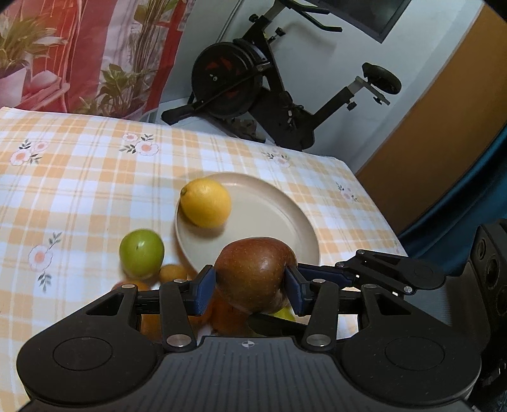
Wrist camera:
Q1. In this image, which is closer: the green apple at 142,254 or the dark red apple at 253,273?
A1. the dark red apple

Q2. So which is further, the checked tablecloth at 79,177 or the beige plate?
A2. the beige plate

Q3. Which one's further back, the exercise bike or the lemon?
A3. the exercise bike

Q4. To grasp the lemon, what opening width is needed? Measure in cm.
A4. approximately 5.9 cm

